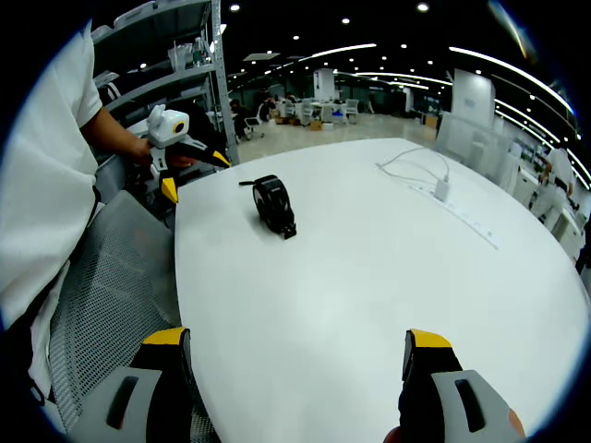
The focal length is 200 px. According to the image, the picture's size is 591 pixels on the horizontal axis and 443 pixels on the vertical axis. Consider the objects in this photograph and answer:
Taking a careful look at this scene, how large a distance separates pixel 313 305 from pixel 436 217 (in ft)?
1.11

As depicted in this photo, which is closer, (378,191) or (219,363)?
(219,363)

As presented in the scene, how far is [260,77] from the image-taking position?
13.403 feet

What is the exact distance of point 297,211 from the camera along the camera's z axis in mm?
378

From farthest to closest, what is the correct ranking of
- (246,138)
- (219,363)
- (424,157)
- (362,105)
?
(362,105) > (246,138) > (424,157) > (219,363)

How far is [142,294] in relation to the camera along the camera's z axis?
8.37 inches

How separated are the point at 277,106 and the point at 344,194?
15.339 ft

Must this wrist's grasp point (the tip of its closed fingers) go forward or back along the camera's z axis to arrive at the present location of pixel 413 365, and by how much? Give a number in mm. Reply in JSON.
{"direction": "back", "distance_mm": 71}

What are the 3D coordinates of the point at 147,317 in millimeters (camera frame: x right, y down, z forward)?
(-214, 117, 198)

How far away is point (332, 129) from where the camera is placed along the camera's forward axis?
11.090 feet

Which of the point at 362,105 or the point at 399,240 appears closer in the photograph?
the point at 399,240

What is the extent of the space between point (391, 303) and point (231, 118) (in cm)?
109.6

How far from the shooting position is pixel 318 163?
0.56 metres

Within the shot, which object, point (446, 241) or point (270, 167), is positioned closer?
point (446, 241)

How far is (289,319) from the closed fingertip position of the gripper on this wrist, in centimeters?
10.3

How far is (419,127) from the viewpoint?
380.7cm

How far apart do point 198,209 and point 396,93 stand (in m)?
6.38

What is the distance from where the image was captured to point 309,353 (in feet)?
0.61

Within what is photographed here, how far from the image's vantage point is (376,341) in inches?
7.50

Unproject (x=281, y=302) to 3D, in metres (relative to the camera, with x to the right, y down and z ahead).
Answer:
(-0.021, 0.086, 0.237)

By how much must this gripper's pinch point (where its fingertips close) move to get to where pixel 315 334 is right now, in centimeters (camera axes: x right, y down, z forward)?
(1.6, 5.3, 7.8)

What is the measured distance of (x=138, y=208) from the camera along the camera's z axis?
0.965 feet

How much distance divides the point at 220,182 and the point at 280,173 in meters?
0.18

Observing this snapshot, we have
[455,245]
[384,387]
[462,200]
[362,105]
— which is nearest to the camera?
[384,387]

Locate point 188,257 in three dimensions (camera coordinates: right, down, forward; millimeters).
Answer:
(-187, 40, 297)

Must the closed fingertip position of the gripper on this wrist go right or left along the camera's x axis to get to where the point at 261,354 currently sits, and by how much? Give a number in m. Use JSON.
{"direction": "left", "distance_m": 0.044}

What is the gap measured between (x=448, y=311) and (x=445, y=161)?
0.78m
